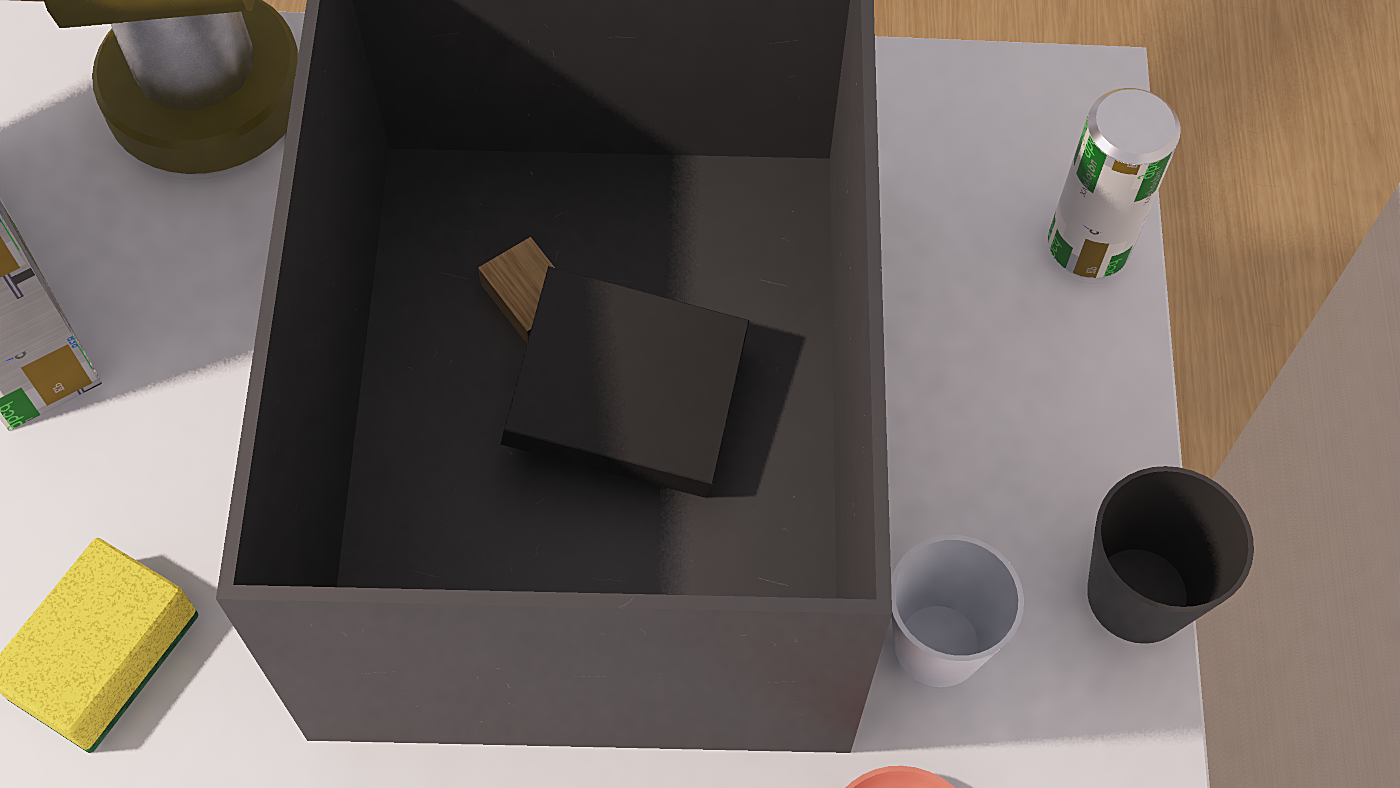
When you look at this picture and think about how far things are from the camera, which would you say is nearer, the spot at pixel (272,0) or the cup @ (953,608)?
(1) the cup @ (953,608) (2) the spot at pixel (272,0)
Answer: 1
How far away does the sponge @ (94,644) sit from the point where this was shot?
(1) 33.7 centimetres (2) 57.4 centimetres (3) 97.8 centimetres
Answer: 3
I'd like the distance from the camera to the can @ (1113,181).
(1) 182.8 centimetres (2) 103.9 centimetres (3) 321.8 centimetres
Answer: 2
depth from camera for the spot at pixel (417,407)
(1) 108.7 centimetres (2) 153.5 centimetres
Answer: 1
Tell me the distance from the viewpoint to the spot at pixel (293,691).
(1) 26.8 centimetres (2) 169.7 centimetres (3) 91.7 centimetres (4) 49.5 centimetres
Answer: 3
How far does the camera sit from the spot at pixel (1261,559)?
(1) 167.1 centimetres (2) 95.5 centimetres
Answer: 1
